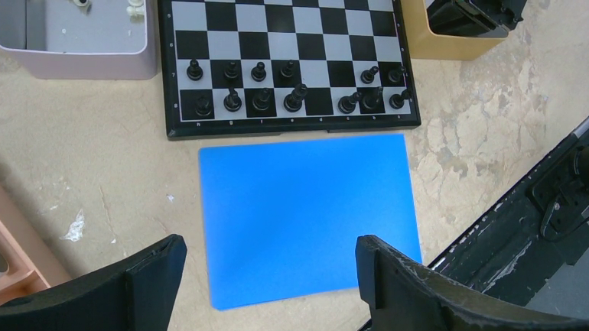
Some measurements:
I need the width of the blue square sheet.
approximately 15.7 centimetres
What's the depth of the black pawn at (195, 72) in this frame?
approximately 32.2 centimetres
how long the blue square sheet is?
approximately 22.4 centimetres
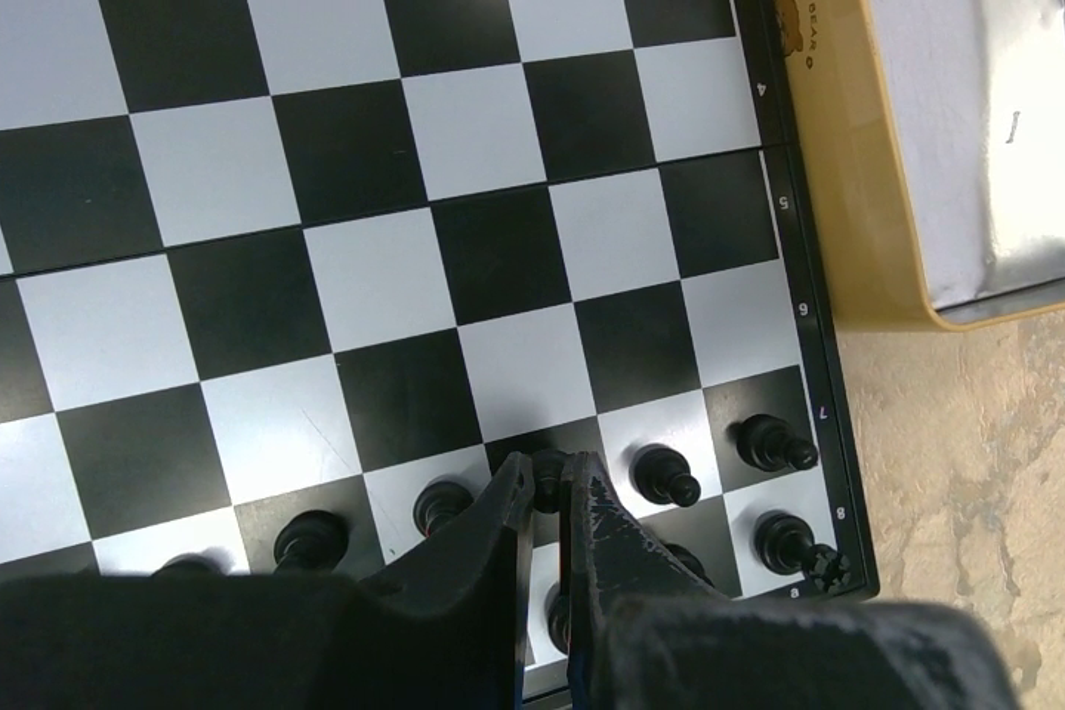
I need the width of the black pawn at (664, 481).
approximately 1.5 centimetres
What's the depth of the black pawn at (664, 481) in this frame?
approximately 17.3 centimetres
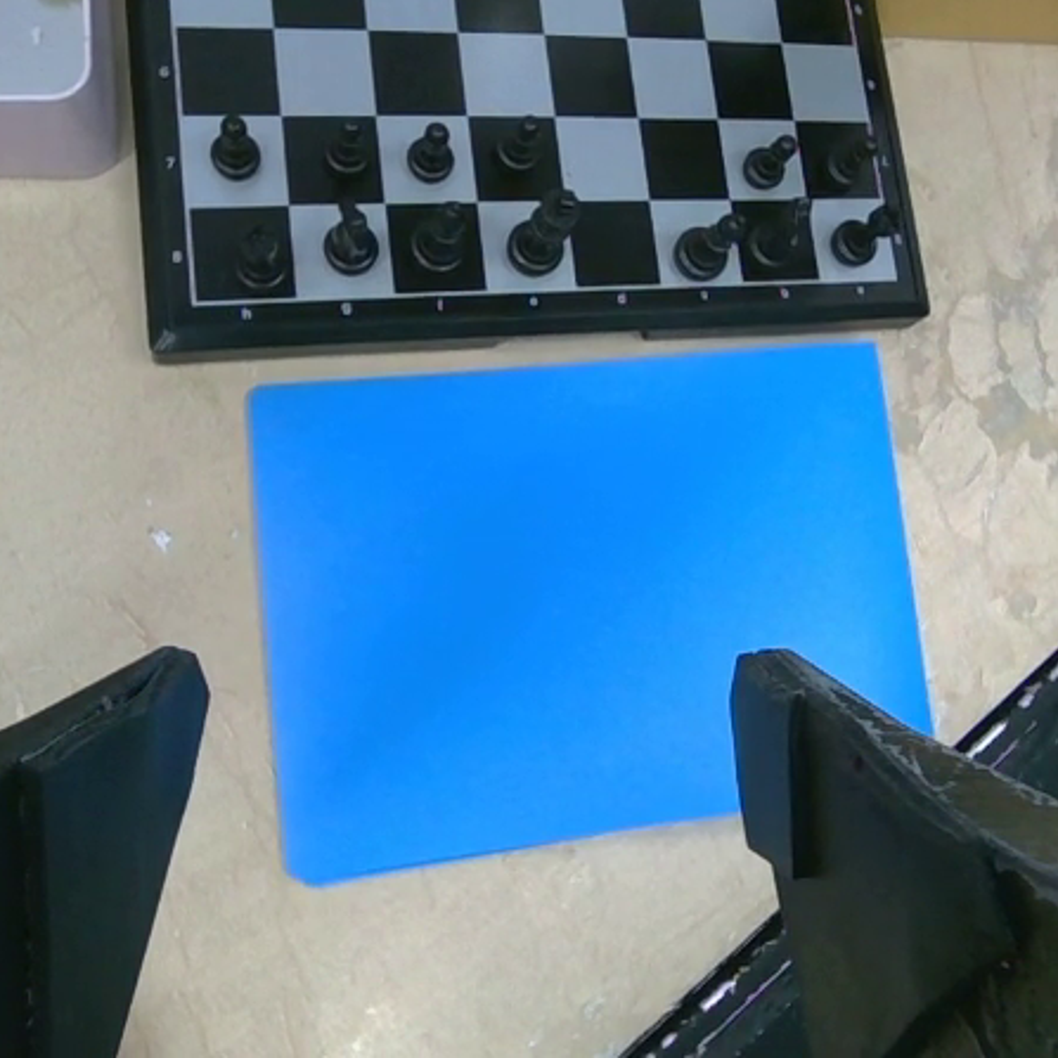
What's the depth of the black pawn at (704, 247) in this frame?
approximately 36.0 centimetres
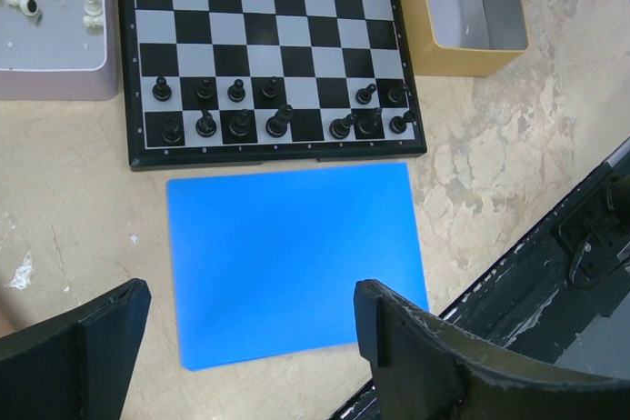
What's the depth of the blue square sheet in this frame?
approximately 34.8 centimetres
